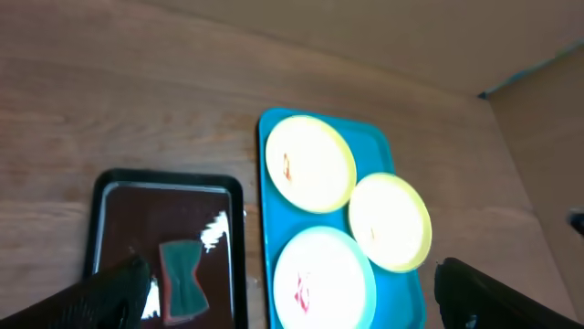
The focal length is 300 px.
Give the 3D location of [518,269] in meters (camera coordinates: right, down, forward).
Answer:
(0.556, 0.256, 0.723)

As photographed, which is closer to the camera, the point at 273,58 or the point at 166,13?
the point at 166,13

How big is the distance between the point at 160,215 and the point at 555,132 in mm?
1020

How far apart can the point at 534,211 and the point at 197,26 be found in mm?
1016

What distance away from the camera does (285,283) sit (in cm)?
44.8

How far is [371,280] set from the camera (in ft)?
1.670

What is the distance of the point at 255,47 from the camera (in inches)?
23.90

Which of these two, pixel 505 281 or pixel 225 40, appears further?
pixel 505 281

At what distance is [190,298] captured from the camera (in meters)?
0.382

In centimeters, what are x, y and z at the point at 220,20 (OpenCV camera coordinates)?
(-14.5, -28.8, 58.9)

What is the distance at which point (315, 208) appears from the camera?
0.516m

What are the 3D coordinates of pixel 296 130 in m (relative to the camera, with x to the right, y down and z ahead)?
(0.006, -0.065, 0.555)

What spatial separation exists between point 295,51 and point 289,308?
1.680ft

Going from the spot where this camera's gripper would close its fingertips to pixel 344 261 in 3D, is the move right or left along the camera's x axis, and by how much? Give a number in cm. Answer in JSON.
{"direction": "right", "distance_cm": 8.9}

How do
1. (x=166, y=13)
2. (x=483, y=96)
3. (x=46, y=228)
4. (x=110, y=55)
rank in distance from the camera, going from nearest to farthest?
(x=46, y=228), (x=110, y=55), (x=166, y=13), (x=483, y=96)

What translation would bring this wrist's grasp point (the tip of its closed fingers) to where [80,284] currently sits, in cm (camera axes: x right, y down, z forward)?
(-4.9, -0.5, -2.6)

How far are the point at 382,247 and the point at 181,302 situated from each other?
362 mm

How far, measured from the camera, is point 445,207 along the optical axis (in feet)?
2.253

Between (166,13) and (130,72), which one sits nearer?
(130,72)

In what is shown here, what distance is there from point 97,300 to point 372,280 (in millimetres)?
504

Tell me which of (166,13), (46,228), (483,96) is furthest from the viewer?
(483,96)

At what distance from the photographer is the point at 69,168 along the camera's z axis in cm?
38.1

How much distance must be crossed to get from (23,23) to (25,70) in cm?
8.1

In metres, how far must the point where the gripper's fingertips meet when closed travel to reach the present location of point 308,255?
0.406

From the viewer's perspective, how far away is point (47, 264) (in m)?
0.336

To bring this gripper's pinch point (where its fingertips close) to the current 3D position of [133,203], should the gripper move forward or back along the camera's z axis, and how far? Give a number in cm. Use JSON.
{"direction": "forward", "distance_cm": 30.1}

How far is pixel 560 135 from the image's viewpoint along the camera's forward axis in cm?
81.1
